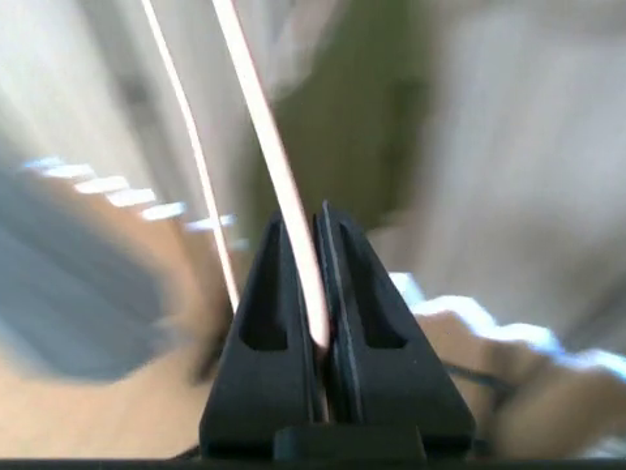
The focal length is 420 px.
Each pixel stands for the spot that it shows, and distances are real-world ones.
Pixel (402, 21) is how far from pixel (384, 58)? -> About 56 millimeters
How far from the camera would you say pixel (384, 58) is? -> About 617 millimeters
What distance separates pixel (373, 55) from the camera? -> About 614 millimeters
